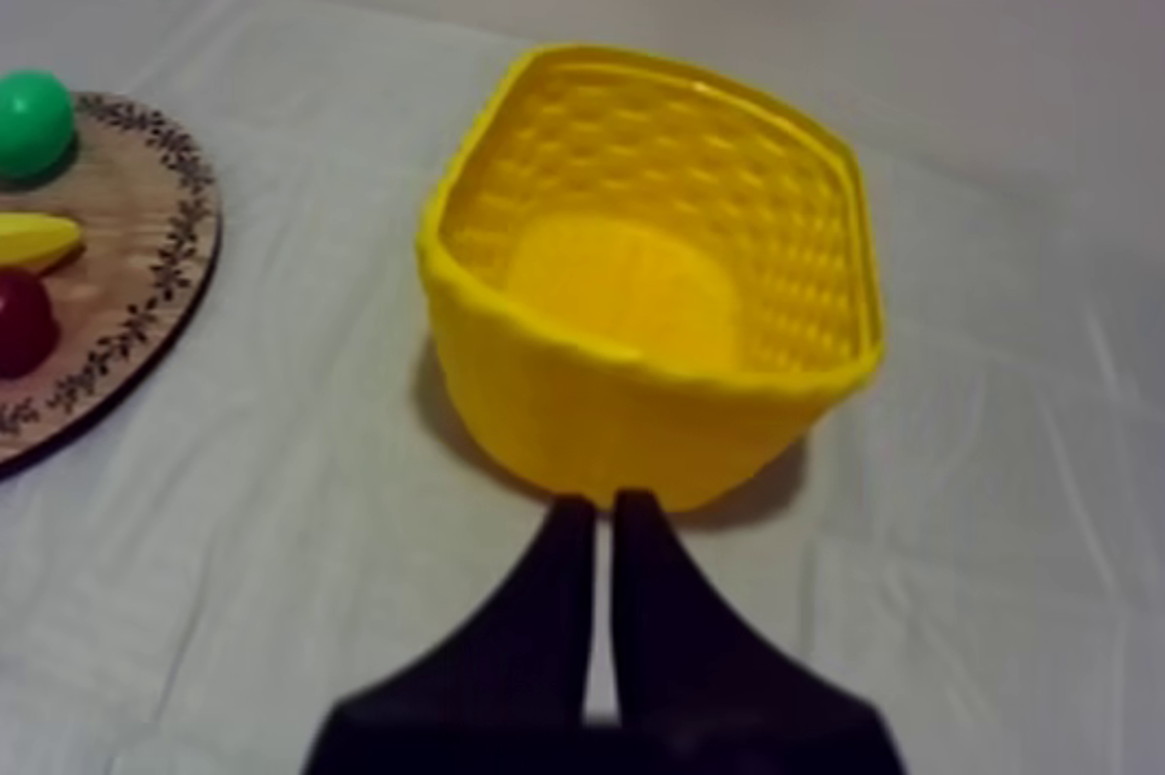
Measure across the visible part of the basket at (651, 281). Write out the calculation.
Real size ~ 17.4 cm
Edge pixels: (423, 229), (882, 344)
Size in pixels = sqrt((882 - 423)**2 + (344 - 229)**2) = 473 px
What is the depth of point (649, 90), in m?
0.428
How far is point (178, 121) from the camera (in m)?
0.459
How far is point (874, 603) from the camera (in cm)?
35.9
